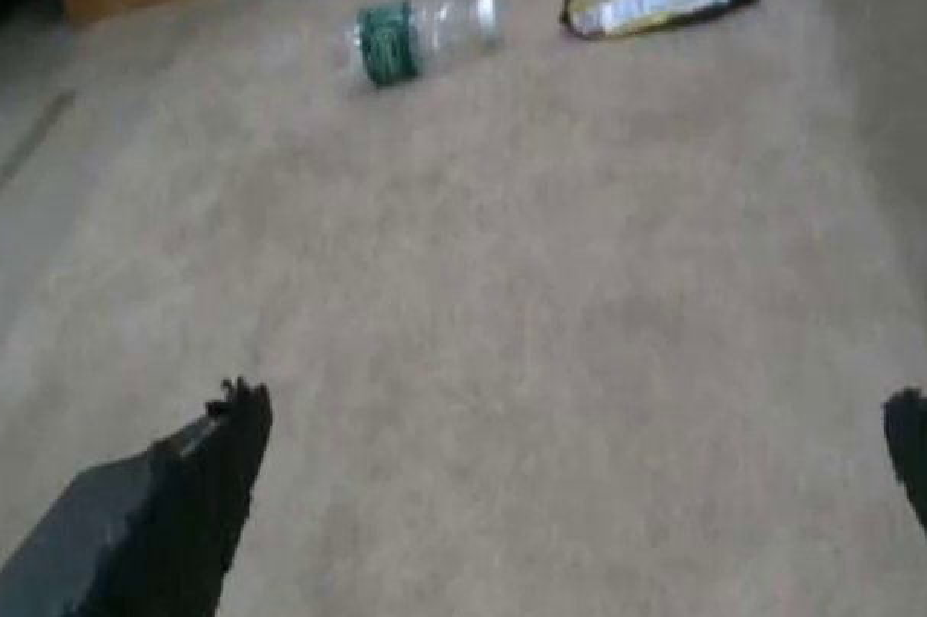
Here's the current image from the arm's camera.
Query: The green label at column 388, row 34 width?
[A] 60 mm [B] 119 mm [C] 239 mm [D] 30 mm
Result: A
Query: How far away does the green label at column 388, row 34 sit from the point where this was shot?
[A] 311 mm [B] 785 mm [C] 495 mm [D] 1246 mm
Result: B
